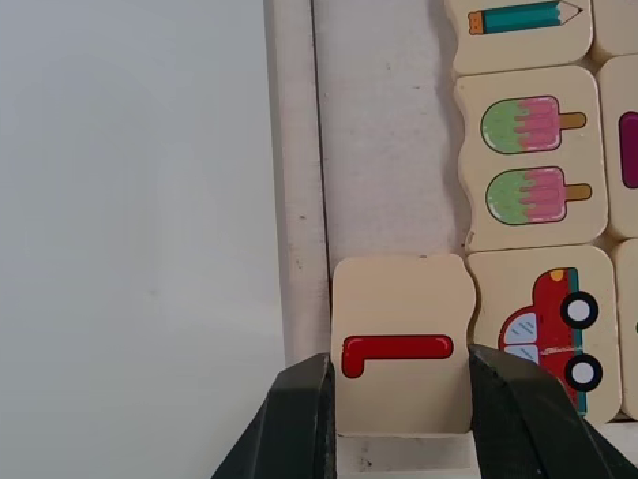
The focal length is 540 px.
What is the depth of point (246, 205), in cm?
11.5
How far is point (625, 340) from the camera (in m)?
0.107
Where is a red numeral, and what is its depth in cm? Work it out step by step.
Location: (402, 344)
Endpoints: (342, 357), (450, 353)
Size in the image = √((450 - 342)² + (357 - 353)²) = 108 px
Physical size ≈ 2.0 cm
Distance from the camera = focal length × physical size / size in the image = 540 × 2.0 / 108 = 10.0 cm
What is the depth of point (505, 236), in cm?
10.8
